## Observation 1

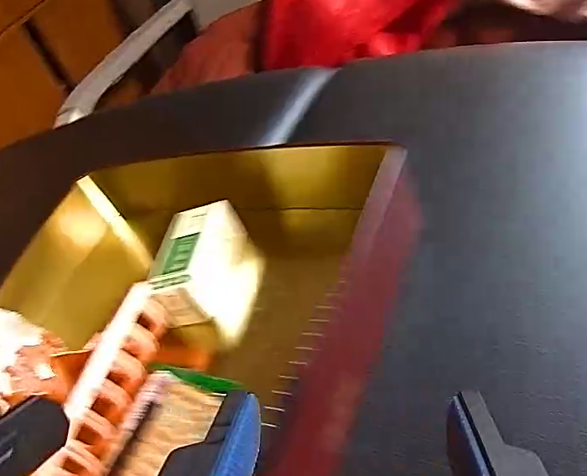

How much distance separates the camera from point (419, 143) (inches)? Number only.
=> 13.7
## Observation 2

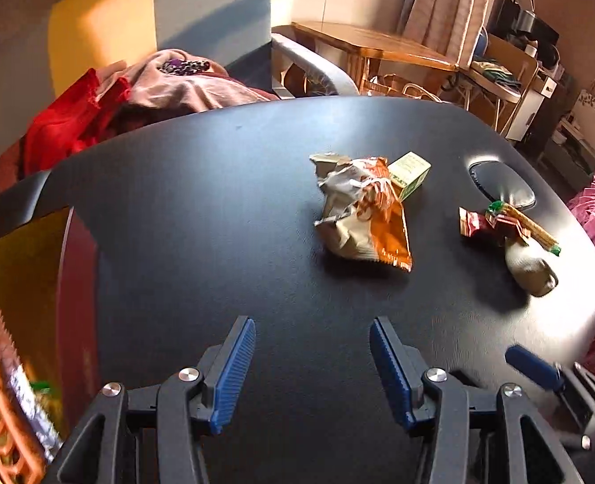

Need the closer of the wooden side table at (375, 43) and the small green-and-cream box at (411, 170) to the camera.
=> small green-and-cream box
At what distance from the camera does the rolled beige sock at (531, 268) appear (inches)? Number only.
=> 7.7
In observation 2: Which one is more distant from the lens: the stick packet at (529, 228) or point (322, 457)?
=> stick packet at (529, 228)
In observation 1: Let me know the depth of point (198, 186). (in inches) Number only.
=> 14.2
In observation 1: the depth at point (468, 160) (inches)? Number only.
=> 12.5
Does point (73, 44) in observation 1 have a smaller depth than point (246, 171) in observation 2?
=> no
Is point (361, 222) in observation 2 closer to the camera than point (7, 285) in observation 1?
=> yes
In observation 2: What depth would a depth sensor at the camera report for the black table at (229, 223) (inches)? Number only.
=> 9.6
